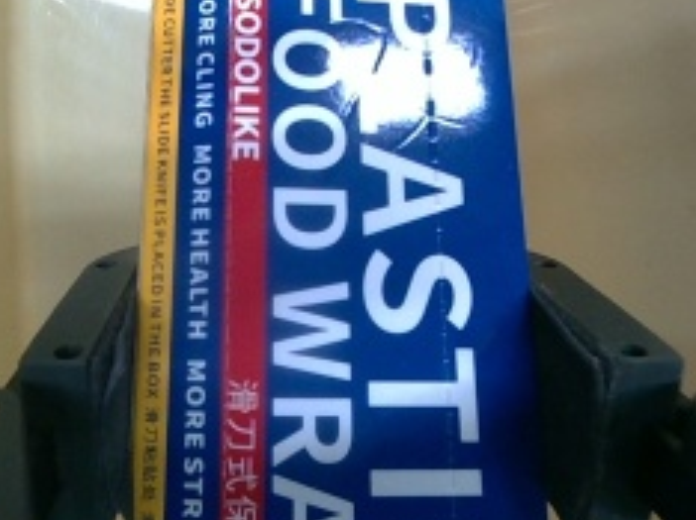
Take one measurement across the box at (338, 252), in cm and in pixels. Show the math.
True size: about 5.3 cm
Edges: (141, 252), (524, 252)
Size in the image = 524 - 141 = 383 px
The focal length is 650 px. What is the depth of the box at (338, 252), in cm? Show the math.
Distance from the camera = focal length * true size / size in the image = 650 * 5.3 / 383 = 9.0 cm
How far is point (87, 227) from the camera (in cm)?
23.6
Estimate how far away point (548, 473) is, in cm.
8.4
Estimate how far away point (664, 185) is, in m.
0.115
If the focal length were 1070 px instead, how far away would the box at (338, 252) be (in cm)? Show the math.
Distance from the camera = focal length * true size / size in the image = 1070 * 5.3 / 383 = 14.8 cm
